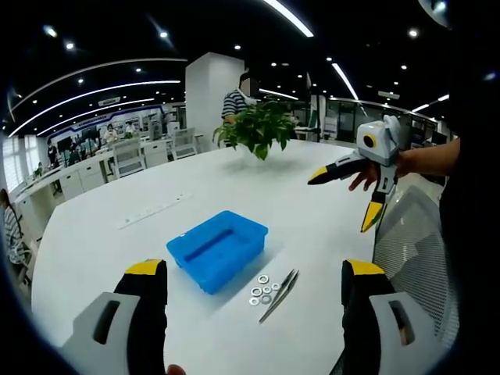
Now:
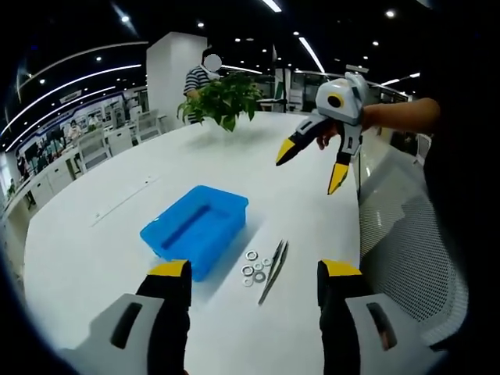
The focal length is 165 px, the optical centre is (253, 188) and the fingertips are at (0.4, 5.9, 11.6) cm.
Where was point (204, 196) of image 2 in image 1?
[229, 221]
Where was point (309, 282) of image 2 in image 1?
[311, 309]
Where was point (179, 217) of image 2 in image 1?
[204, 236]
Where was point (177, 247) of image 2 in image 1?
[198, 261]
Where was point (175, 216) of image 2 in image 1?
[200, 235]
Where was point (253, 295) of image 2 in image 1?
[257, 314]
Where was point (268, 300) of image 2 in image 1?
[269, 320]
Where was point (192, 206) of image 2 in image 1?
[217, 228]
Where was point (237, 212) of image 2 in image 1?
[257, 239]
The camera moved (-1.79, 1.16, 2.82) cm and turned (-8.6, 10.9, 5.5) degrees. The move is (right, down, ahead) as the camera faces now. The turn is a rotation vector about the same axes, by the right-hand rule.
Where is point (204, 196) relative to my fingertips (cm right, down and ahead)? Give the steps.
Match in image 1: (229, 221)
Lens distortion: small
With the camera's turn undone = (229, 221) rotated by (8.6, -10.9, -5.5) degrees = (199, 200)
Shift in x = 199 - 204 = -5 px, too small to triangulate
Depth: about 34.1 cm
Right of the camera: about -10.5 cm
Down from the camera: about 1.7 cm
Offset = (right, down, depth) - fingertips = (-10.5, 1.7, 34.1) - (0.4, 5.9, 11.6) = (-10.9, -4.2, 22.5) cm
Between the fingers? no
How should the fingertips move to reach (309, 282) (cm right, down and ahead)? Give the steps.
Match in image 1: (311, 309)
Lens distortion: too large to triangulate
Depth: about 20.6 cm
Right of the camera: about 8.3 cm
Down from the camera: about 13.9 cm
Offset = (right, down, depth) - fingertips = (8.3, 13.9, 20.6) - (0.4, 5.9, 11.6) = (7.9, 8.0, 9.0) cm
Between the fingers? no
